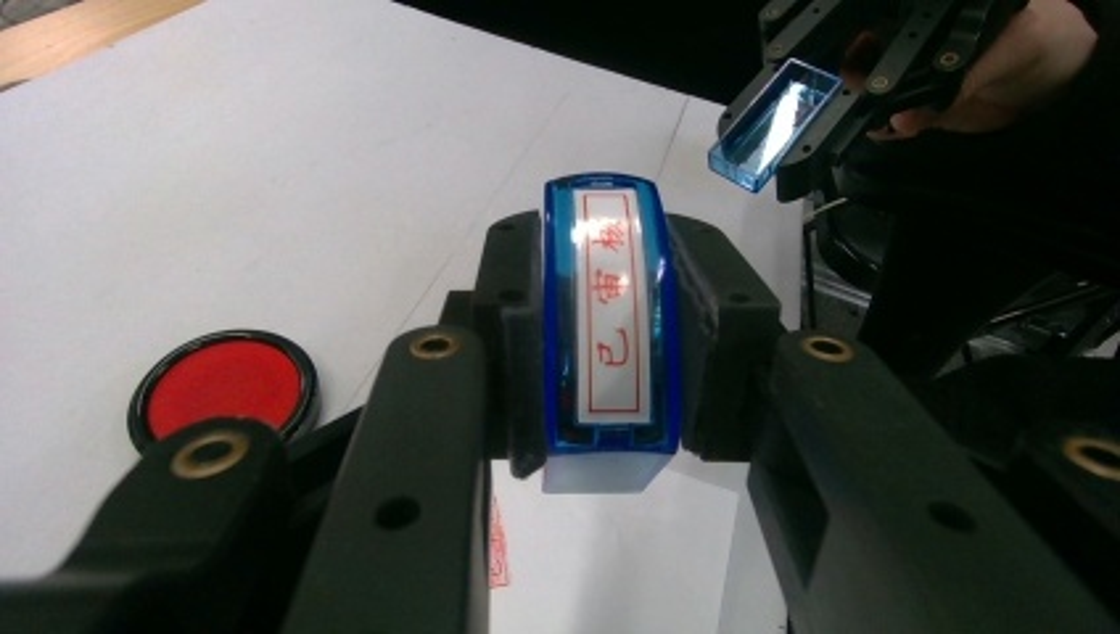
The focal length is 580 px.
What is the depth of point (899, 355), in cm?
41.7
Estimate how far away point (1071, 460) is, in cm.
6.1
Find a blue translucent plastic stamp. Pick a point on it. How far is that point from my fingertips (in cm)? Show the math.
Where the fingertips would meet: pixel (585, 292), depth ≈ 10.8 cm
Blue translucent plastic stamp: pixel (756, 141), depth ≈ 21.2 cm
Forward = object depth - fingertip depth = 21.2 - 10.8 = 10.4 cm
Right of the fingertips ≈ 6.8 cm
Down from the fingertips ≈ -6.1 cm
Total distance = √(forward² + right² + down²) = √(10.4² + 6.8² + (-6.1)²) = 13.8 cm
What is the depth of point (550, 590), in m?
0.215
